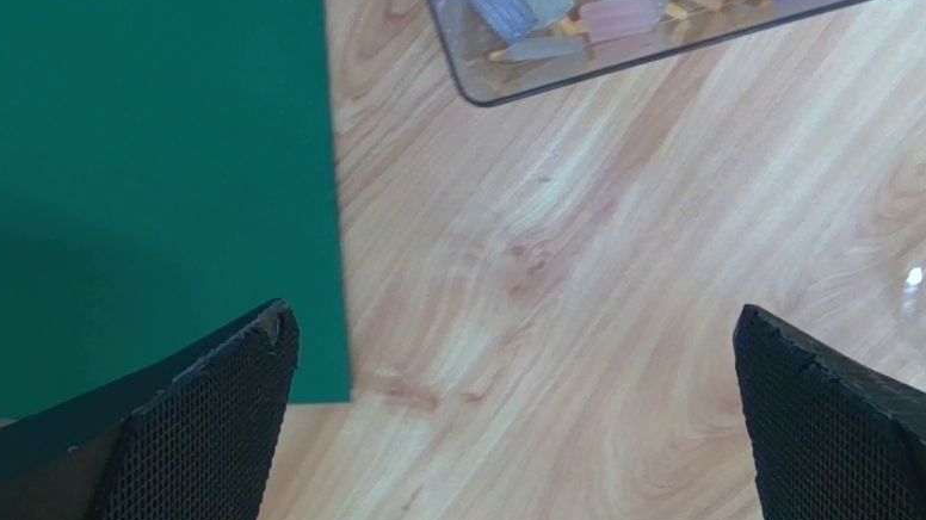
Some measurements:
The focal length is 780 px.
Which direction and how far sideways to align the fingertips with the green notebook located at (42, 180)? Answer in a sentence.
For the fingers to line up with the green notebook located at (42, 180), the hand should shift 20.1 centimeters left.
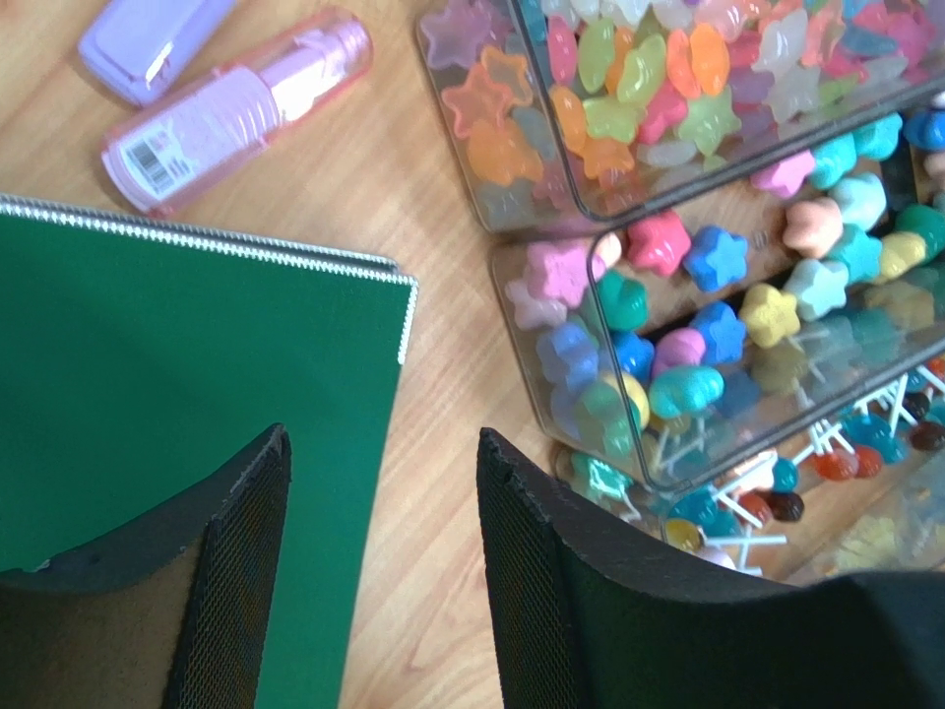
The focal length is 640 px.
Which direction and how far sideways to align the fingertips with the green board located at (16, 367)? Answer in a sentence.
For the fingers to line up with the green board located at (16, 367), the hand should shift 9.4 centimeters left.
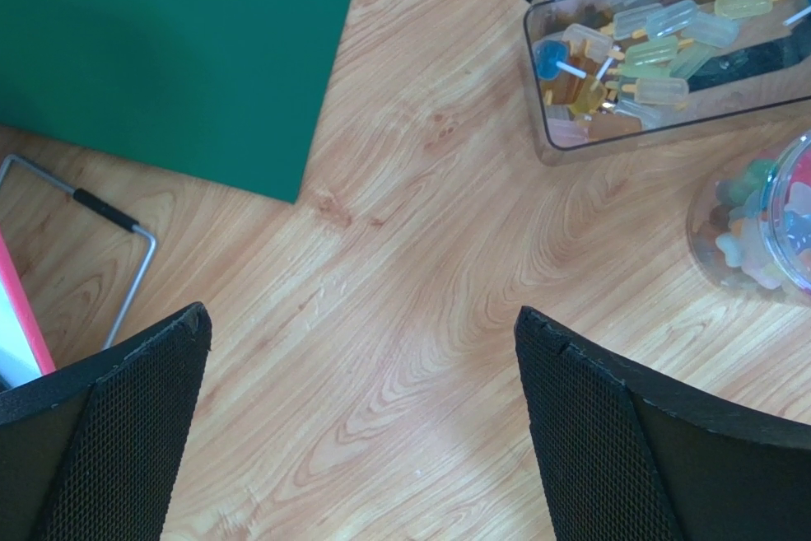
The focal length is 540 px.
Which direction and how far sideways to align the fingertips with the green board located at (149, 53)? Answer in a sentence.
For the fingers to line up with the green board located at (149, 53), the hand should shift 14.6 centimeters left.
